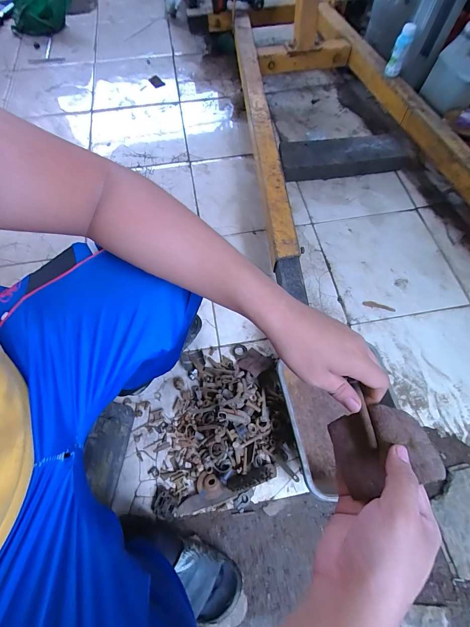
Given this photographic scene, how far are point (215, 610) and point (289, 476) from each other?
0.935ft

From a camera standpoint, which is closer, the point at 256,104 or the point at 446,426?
the point at 446,426

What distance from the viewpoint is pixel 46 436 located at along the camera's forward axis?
35.0cm

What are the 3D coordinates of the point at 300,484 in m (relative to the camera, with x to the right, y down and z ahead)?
(0.158, 0.417, 0.687)

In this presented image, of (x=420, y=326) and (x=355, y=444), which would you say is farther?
(x=420, y=326)

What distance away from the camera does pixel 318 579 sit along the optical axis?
0.228m

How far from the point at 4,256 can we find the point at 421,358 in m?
1.343

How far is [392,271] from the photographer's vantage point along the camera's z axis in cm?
92.1

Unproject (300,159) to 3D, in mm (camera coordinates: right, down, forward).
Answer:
(254, -598, 1099)

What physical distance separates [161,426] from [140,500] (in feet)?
0.553

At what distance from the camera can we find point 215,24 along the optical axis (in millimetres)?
1243

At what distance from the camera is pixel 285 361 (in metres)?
0.305

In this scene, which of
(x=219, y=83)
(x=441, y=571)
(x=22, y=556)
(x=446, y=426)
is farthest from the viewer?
(x=219, y=83)

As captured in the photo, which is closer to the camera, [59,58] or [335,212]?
[335,212]

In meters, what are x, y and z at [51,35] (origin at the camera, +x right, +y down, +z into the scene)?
(-0.882, -1.336, 1.358)

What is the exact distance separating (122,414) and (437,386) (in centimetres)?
83.3

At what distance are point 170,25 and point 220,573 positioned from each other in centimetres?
220.1

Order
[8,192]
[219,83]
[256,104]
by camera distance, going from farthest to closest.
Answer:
[219,83]
[256,104]
[8,192]

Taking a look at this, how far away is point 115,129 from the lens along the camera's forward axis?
1.298 metres

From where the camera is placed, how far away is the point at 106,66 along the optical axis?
4.502 feet

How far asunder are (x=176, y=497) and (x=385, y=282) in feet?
2.817

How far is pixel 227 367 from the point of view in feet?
2.611

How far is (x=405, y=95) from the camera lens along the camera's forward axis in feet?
3.435
